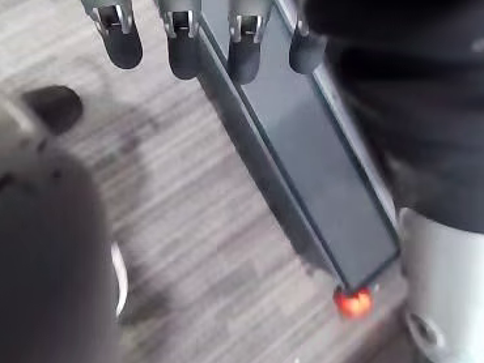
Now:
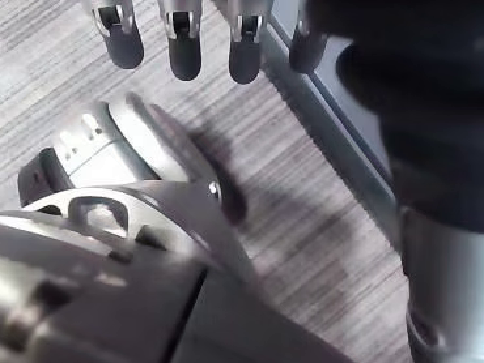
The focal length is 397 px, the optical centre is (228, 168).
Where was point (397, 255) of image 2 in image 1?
[297, 258]
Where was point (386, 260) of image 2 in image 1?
[289, 262]
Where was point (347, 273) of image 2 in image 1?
[257, 272]
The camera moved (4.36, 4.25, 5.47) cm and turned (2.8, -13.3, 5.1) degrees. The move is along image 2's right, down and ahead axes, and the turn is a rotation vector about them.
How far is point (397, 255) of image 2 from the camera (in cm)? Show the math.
Match in image 1: (297, 258)
Lens distortion: small
With the camera's turn undone = (297, 258) rotated by (-2.8, 13.3, -5.1) degrees = (409, 275)
Shift in y = 275 - 255 = 20 px
Pixels from centre = 275 - 168 = 107 px
Depth = (focal length * move down - pixels from centre * move ahead) / shift = (397 * 4.25 - 107 * 5.47) / 20 = (1687.25 - 585.29) / 20 = 1101.96 / 20 = 55.1 cm
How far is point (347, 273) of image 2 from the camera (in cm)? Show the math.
Match in image 1: (257, 272)
Lens distortion: small
With the camera's turn undone = (257, 272) rotated by (-2.8, 13.3, -5.1) degrees = (365, 291)
Shift in x = 365 - 347 = 18 px
Pixels from centre = 365 - 228 = 137 px
Depth = (focal length * move right - pixels from centre * move ahead) / shift = (397 * 4.36 - 137 * 5.47) / 18 = (1730.92 - 749.39) / 18 = 981.53 / 18 = 54.5 cm
